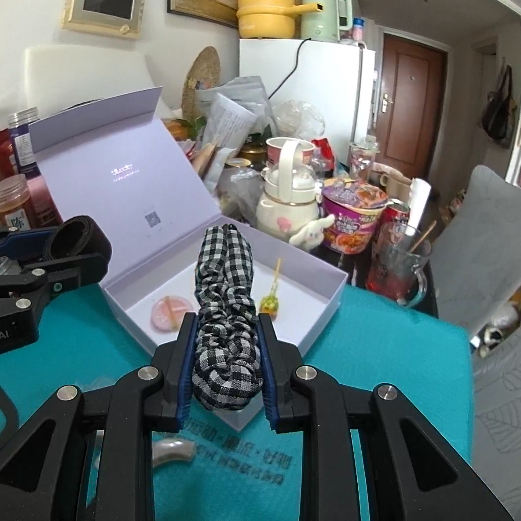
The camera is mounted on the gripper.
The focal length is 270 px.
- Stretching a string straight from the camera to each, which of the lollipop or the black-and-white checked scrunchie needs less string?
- the black-and-white checked scrunchie
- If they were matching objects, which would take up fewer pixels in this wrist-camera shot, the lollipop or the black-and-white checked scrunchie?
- the lollipop
